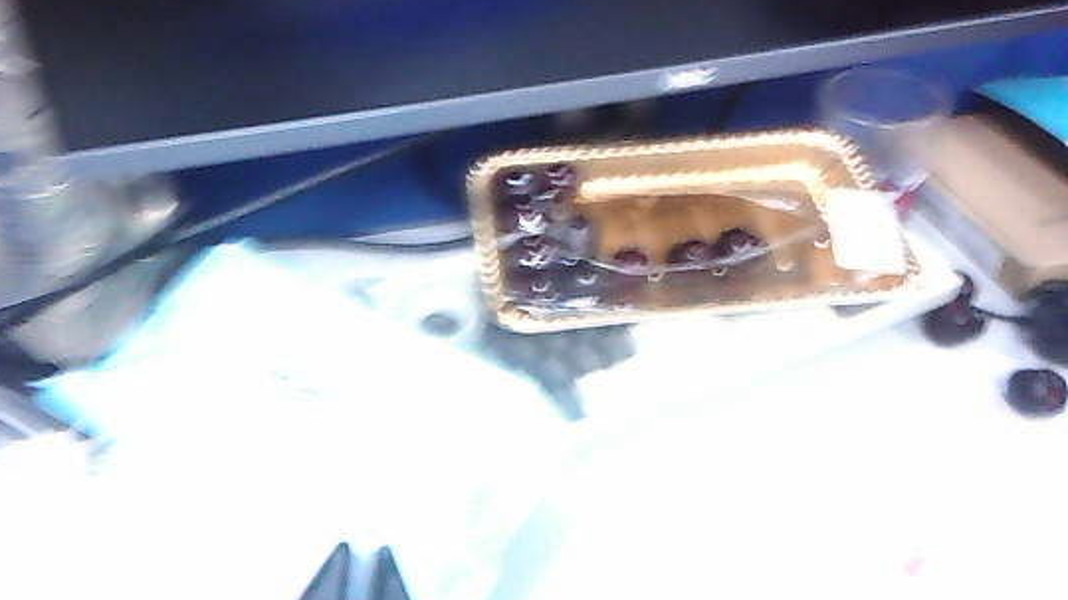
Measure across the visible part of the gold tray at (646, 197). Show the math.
Real span ~ 20.6 cm
Opposite edges: (476, 245), (828, 214)
Span in pixels = sqrt((828 - 476)**2 + (245 - 214)**2) = 353 px
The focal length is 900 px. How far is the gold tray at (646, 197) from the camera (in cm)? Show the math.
Depth = focal length * real span / span in pixels = 900 * 20.6 / 353 = 52.5 cm
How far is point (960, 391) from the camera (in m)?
0.507
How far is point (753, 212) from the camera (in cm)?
53.3
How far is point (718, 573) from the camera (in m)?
0.422
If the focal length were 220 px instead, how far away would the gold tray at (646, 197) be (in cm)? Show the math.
Depth = focal length * real span / span in pixels = 220 * 20.6 / 353 = 12.8 cm
